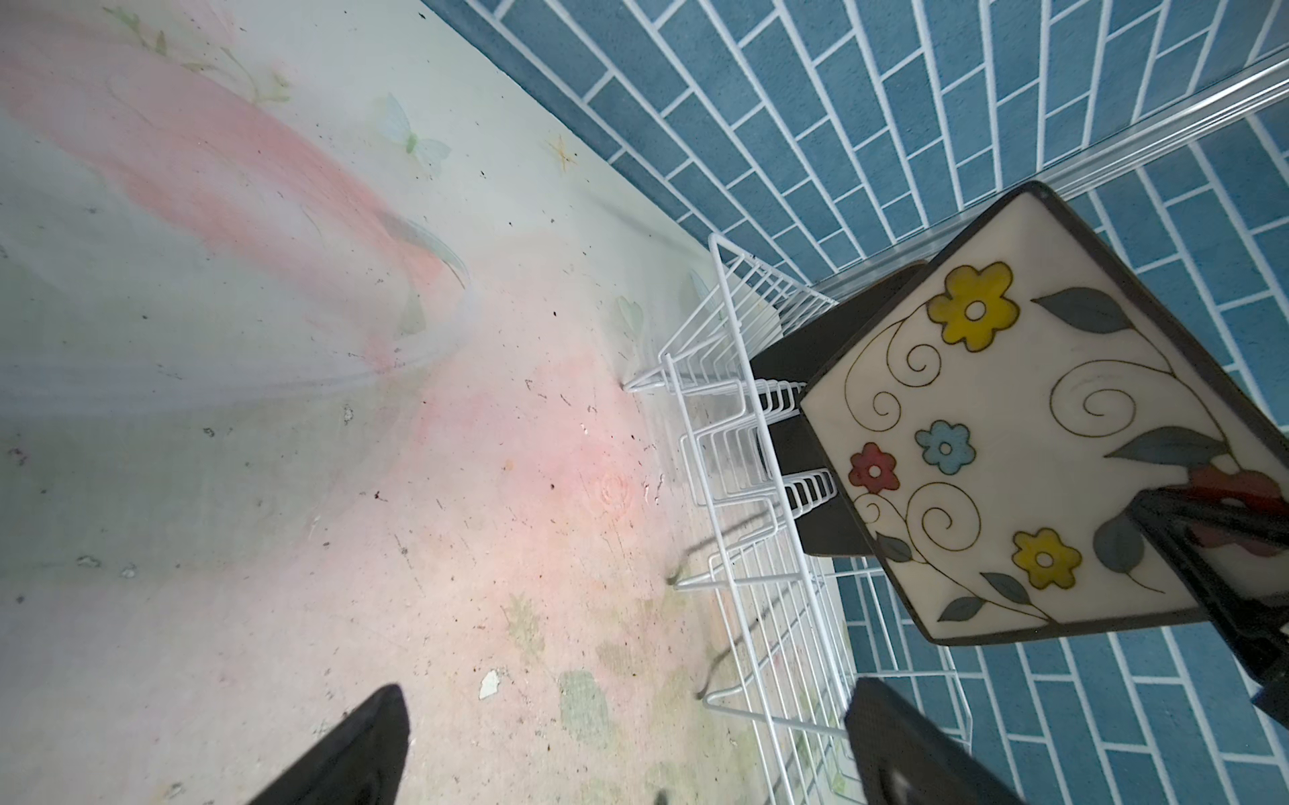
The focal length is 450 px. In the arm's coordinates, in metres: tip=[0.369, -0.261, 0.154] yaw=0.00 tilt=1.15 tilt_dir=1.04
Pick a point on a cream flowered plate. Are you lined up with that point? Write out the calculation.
Cream flowered plate: at (1027, 395)
Going straight down, the gripper lands at: (347, 688)
Error right in the picture: about 0.252 m
Error up in the picture: about 0.142 m
Picture right, in the arm's axes = (cos(yaw), sin(yaw)) = (cos(0.00), sin(0.00)) = (1.000, 0.000)
Picture up, in the arm's axes = (-sin(yaw), cos(yaw)) = (0.000, 1.000)
Move = error right * picture right + error up * picture up = 0.252 * (1.000, 0.000) + 0.142 * (0.000, 1.000) = (0.252, 0.142) m
New position = tip + move = (0.369, -0.261) + (0.252, 0.142) = (0.621, -0.119) m
Length of the move = sqrt(0.252^2 + 0.142^2) = 0.289 m
Lined up (within 0.02 m)? 0.289 >= 0.02, so no
